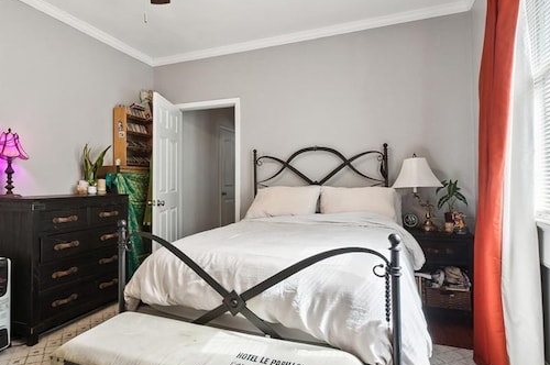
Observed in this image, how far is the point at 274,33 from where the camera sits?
360cm

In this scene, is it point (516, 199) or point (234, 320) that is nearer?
point (234, 320)

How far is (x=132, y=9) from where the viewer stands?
2947 millimetres

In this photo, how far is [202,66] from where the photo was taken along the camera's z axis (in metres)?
4.00

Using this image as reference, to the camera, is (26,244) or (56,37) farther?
(56,37)

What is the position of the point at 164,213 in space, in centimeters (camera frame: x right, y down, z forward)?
(-131, 37, 364)

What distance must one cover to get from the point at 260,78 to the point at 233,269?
2797 millimetres

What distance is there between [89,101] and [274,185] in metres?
2.19

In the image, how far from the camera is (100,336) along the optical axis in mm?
1256

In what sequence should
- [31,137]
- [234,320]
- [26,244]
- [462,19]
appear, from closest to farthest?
[234,320]
[26,244]
[31,137]
[462,19]

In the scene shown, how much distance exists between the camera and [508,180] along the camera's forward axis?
190 centimetres

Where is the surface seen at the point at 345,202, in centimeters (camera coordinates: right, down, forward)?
(64, 19, 301)

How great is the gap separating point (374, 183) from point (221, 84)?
7.02 ft

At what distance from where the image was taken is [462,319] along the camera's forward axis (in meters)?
2.88

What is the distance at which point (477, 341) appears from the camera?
210cm

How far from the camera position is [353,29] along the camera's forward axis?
3465 millimetres

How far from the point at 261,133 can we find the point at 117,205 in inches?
69.6

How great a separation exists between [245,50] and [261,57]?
22 centimetres

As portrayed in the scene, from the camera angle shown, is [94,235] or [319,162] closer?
[94,235]

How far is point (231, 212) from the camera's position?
5.69 meters

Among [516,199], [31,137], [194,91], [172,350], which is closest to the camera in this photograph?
[172,350]

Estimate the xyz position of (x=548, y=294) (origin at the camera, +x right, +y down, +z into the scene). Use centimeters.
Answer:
(142, 59, 179)

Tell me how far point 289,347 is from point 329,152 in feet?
8.39
